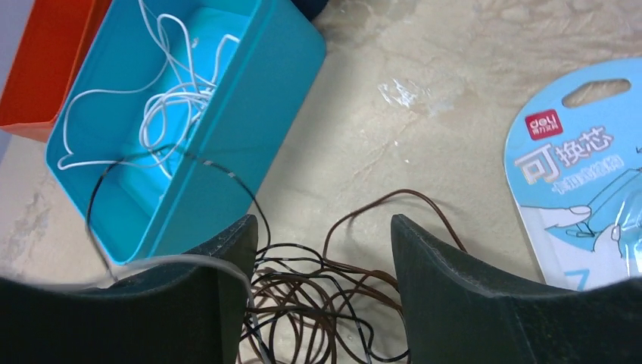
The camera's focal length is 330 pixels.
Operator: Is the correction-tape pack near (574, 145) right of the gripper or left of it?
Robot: Pretty sure it's right.
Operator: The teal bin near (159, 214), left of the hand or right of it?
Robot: Left!
